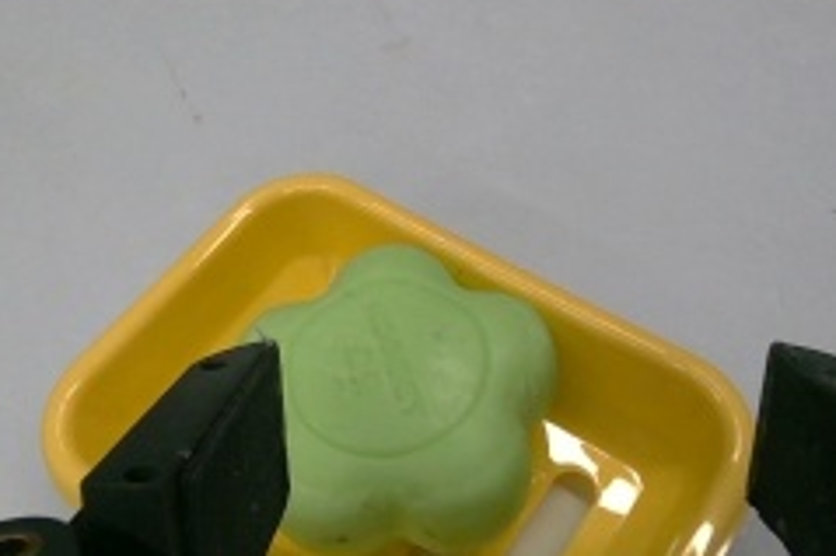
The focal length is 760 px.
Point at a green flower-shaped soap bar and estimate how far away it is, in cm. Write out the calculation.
Location: (421, 368)
Opposite edges: (392, 245), (434, 550)
Apparent span = sqrt((434 - 392)^2 + (550 - 245)^2) = 308 px
Actual span ≈ 6.3 cm
Depth = focal length * actual span / apparent span = 760 * 6.3 / 308 = 15.5 cm
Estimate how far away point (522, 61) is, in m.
0.25
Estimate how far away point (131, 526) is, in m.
0.07
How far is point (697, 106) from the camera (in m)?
0.24
